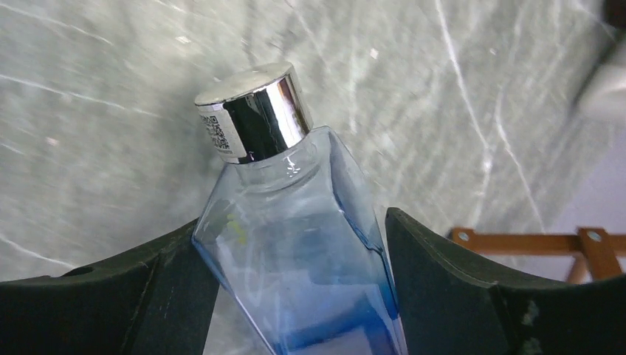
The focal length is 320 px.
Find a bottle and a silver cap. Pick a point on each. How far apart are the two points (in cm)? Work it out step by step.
Bottle: pixel (288, 242), depth ≈ 10.7 cm
Silver cap: pixel (251, 106), depth ≈ 9.8 cm
Offset across the image ≈ 4.4 cm
Depth offset = 10.7 - 9.8 = 0.9 cm
Total distance = √(offset across the image² + depth offset²) = √(4.4² + 0.9²) = 4.5 cm
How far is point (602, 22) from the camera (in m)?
0.280
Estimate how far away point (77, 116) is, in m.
0.122
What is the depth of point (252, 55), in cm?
14.4
